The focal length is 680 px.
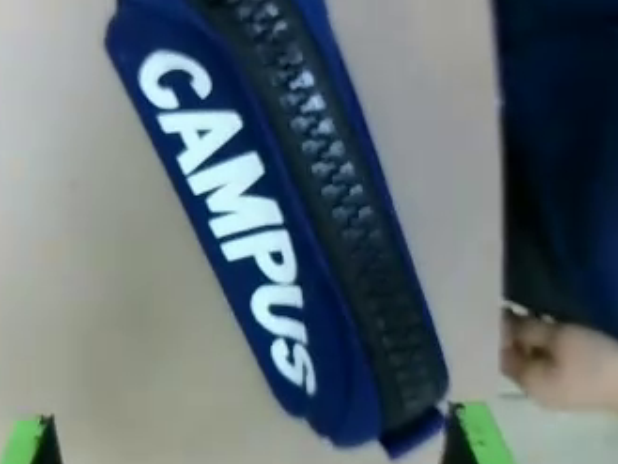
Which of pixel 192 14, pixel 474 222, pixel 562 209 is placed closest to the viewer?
pixel 192 14

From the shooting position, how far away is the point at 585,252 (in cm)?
37.3

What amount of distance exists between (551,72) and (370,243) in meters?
0.198

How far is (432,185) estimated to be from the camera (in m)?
0.327

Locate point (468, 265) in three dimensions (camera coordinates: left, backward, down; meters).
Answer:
(-0.081, -0.341, 0.017)

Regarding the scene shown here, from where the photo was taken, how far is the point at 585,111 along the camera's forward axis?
0.337 metres

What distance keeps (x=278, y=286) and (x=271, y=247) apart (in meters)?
0.017

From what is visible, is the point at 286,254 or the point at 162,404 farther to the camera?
the point at 162,404

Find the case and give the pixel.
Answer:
(269, 222)

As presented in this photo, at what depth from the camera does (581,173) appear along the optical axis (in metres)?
0.354

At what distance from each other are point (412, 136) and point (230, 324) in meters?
0.122

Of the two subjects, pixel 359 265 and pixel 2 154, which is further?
pixel 2 154

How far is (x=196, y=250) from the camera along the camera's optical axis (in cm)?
29.1

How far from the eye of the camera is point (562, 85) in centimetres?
34.6

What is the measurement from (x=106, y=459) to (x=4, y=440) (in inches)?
1.87

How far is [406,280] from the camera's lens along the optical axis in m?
0.224

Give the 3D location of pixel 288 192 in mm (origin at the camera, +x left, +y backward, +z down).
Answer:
(6, -217, -13)

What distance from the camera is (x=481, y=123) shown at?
33.3 cm
